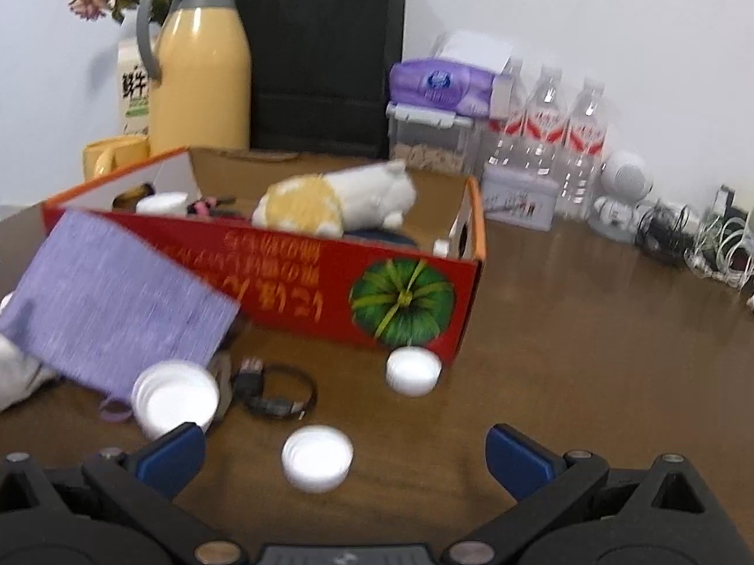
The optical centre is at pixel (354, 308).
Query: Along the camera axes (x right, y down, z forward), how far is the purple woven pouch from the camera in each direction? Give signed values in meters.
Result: -0.142, -0.010, 0.219
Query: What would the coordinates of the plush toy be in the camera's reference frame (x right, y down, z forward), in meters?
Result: -0.013, -0.079, 0.278
